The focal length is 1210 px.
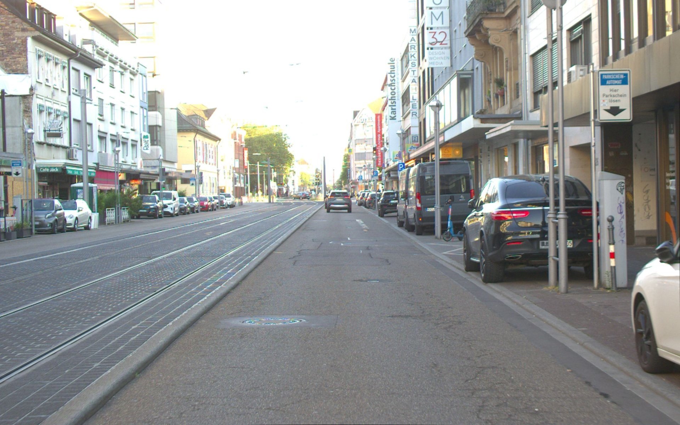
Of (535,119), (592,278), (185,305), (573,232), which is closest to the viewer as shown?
(185,305)

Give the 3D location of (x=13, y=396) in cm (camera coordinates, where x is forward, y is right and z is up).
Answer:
(881, -235, -136)

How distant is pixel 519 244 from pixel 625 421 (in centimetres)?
1054

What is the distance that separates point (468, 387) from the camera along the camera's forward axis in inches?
376

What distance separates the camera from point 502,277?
1930 cm

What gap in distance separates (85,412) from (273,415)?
1.28 m

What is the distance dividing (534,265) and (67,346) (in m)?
9.71

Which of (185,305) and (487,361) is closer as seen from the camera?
(487,361)

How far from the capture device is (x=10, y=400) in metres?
8.62

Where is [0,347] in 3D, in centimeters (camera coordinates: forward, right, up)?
(1159, -322, -132)

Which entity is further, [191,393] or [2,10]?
[2,10]

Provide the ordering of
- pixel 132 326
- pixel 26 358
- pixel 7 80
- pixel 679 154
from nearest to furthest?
pixel 26 358
pixel 132 326
pixel 679 154
pixel 7 80

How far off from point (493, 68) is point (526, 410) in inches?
1821

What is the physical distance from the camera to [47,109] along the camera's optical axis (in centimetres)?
6680

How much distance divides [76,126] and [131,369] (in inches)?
2594

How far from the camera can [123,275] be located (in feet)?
72.2

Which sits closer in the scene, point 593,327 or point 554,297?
point 593,327

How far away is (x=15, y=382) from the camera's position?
9818mm

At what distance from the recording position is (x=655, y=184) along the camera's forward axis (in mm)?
29921

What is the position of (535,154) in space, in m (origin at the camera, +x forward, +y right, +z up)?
(42.07, 6.86, 1.83)

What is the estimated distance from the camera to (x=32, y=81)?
66.1m

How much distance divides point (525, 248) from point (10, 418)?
11.8 meters

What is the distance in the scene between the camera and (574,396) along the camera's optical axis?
29.7ft
